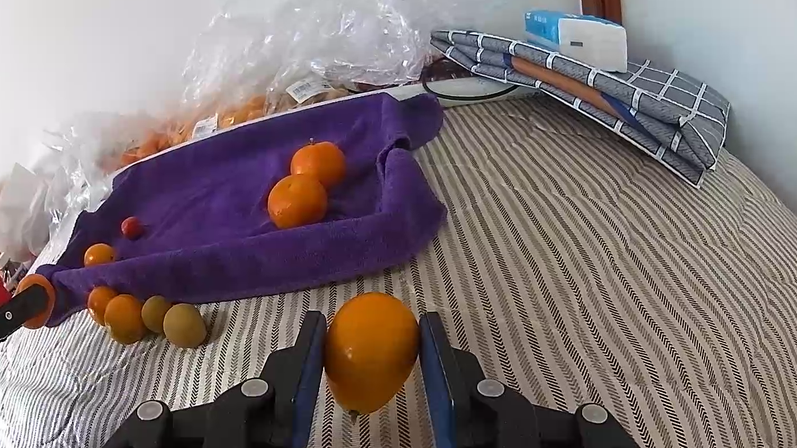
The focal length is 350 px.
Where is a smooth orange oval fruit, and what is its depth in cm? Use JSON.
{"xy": [319, 159], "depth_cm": 24.8}
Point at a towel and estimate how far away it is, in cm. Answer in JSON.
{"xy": [186, 185], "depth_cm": 35.3}
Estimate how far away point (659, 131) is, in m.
0.191
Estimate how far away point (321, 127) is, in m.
0.341
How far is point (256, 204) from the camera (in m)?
0.275
